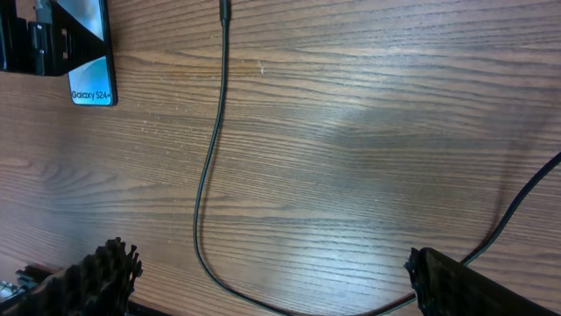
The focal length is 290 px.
side offset the phone located at (93,79)	left: 23.5 centimetres
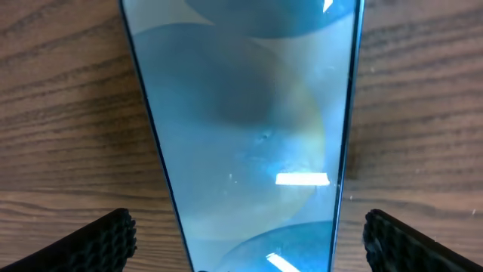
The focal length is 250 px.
side offset the phone located at (249,113)	right: 0.4 centimetres
